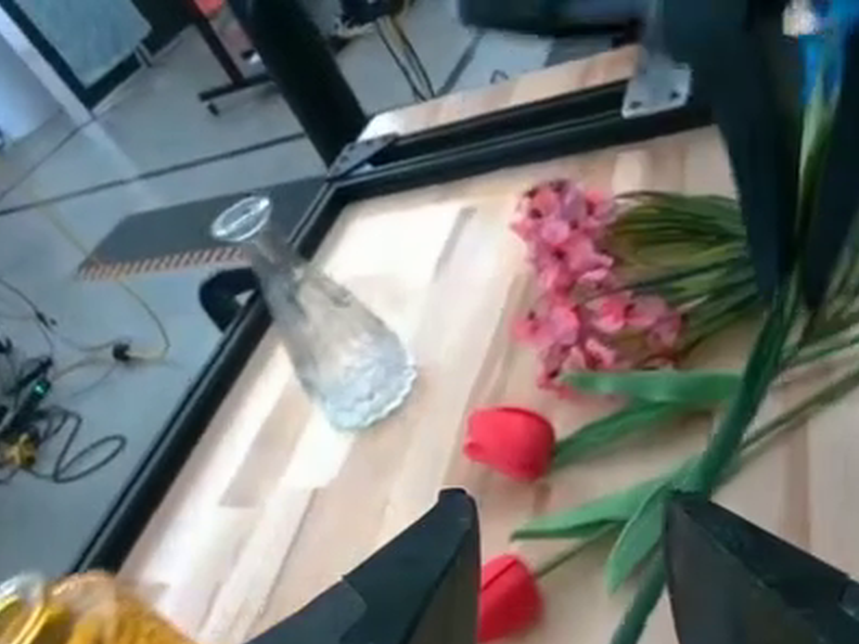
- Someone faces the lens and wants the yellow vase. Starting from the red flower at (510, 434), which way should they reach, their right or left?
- right
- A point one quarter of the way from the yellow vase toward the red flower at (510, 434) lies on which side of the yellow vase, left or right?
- right
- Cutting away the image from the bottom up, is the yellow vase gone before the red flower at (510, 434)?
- yes
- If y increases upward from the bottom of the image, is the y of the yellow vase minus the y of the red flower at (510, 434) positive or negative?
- negative
